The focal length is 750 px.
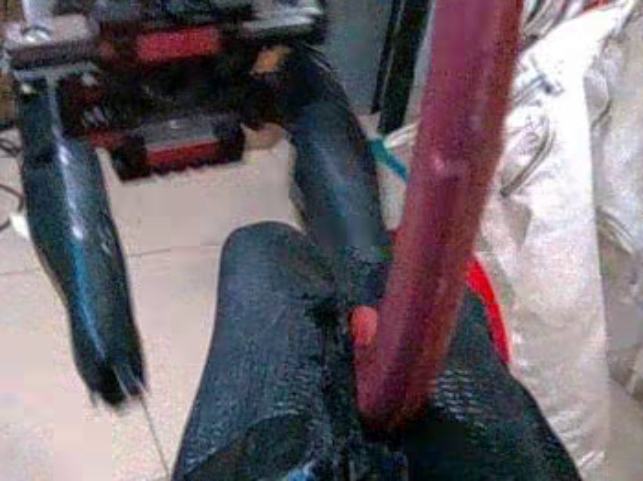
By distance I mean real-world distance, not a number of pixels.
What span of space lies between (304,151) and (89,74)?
0.175 ft

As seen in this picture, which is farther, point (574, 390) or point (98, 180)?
point (574, 390)

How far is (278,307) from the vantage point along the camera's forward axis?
0.240 ft

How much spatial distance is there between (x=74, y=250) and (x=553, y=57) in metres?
0.569

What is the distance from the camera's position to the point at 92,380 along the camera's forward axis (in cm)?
13.9

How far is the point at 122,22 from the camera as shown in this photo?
15.3cm

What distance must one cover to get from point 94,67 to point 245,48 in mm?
35

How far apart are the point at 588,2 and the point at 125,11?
2.307 feet

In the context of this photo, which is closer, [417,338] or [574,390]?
[417,338]

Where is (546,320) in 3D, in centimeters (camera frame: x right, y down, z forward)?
(20.9, 7.4, 70.0)

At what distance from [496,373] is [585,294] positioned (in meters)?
0.648

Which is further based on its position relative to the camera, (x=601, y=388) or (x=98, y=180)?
(x=601, y=388)

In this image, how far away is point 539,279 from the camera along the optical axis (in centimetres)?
68.8

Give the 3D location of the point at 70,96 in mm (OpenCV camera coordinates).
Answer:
(-57, -33, 162)

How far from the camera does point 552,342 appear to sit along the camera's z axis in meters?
0.707

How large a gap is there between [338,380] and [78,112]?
12.4 cm

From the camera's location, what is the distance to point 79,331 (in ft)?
0.468

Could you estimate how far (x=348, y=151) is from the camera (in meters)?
0.175

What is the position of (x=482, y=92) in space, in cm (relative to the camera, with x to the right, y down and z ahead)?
(1.2, -1.1, 5.4)

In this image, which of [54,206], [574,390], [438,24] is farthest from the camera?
[574,390]

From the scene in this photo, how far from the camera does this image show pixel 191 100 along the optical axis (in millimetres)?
177

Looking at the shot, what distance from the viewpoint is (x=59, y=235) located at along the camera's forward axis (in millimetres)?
147

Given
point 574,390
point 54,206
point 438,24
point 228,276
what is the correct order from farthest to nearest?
point 574,390 > point 54,206 > point 228,276 > point 438,24
